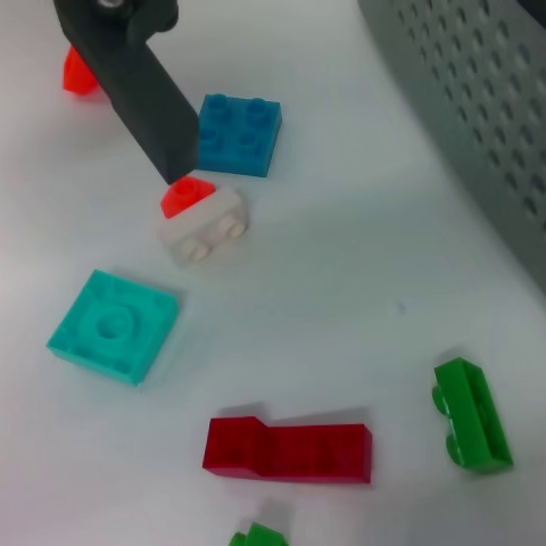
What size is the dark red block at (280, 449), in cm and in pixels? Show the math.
Actual span ≈ 5.0 cm
Edges: (206, 445), (373, 456)
Span in pixels = √((373 − 206)² + (456 − 445)²) = 167 px
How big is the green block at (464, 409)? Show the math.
Actual span ≈ 3.3 cm
Edges: (448, 362), (486, 473)
Span in pixels = √((486 − 448)² + (473 − 362)²) = 117 px
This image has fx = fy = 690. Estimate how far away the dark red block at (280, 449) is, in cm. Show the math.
Depth = focal length × actual span ÷ span in pixels = 690 × 5.0 ÷ 167 = 20.7 cm
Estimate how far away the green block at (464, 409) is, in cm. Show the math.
Depth = focal length × actual span ÷ span in pixels = 690 × 3.3 ÷ 117 = 19.5 cm
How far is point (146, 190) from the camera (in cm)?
27.1
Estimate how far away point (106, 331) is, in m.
0.229
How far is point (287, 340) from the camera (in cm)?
23.3
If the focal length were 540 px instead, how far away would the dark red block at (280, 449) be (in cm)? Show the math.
Depth = focal length × actual span ÷ span in pixels = 540 × 5.0 ÷ 167 = 16.2 cm
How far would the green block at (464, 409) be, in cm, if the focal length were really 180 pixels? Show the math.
Depth = focal length × actual span ÷ span in pixels = 180 × 3.3 ÷ 117 = 5.1 cm
